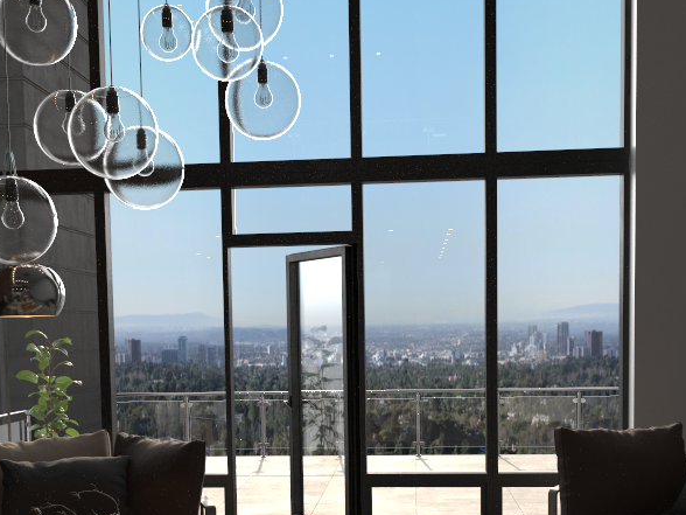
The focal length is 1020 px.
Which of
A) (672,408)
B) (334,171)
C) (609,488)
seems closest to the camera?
(609,488)

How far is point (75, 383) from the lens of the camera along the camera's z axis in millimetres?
6893

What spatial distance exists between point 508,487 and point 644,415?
0.98 meters

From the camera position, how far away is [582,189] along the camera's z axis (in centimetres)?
675

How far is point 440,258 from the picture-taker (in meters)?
6.78

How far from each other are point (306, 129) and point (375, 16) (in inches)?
32.7

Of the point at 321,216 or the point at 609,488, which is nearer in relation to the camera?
the point at 609,488

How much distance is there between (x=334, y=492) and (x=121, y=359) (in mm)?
1723

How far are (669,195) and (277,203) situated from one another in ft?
8.08

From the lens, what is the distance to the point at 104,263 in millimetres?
6825

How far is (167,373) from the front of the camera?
685 cm

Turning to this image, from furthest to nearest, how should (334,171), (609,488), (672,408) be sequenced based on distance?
(334,171) > (672,408) > (609,488)

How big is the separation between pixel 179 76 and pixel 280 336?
17.7 meters

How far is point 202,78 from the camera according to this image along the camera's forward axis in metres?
6.97

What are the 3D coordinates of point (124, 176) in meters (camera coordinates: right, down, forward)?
(-0.58, -0.21, 2.77)

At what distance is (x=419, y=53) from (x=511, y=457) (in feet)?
8.81

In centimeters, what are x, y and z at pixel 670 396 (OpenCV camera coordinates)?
(203, 86, 636)

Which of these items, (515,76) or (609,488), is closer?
(609,488)

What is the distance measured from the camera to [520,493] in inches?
261

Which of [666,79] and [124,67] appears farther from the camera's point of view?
[124,67]

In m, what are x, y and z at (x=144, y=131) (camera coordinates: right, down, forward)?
(-0.52, -0.32, 2.71)

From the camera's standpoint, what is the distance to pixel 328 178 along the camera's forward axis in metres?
6.76

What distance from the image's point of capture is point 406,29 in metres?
6.90
